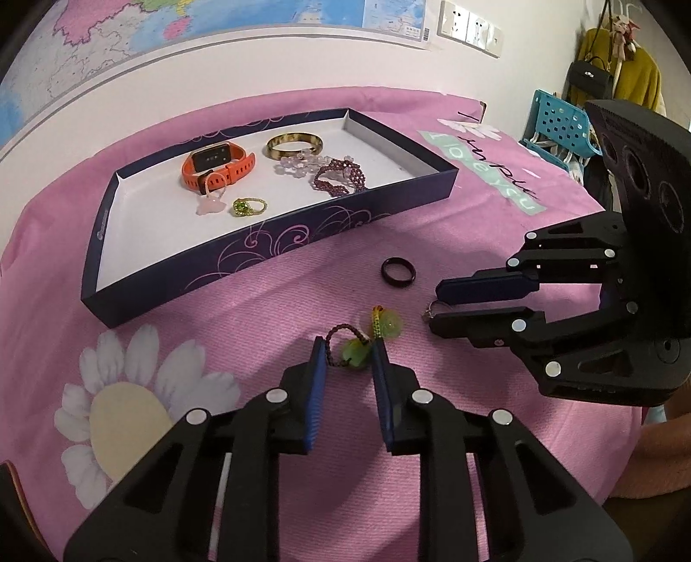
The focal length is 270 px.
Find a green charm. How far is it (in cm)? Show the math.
Position in the image: (356, 354)
Edges: (351, 367), (359, 340)
Size in pixels = √((359 - 351)² + (367 - 340)²) = 28 px
Actual size ≈ 1.3 cm
Depth = focal length · actual size / size in pixels = 270 · 1.3 / 28 = 12.5 cm
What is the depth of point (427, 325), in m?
0.144
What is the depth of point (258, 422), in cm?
6.7
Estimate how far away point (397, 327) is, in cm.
13.5
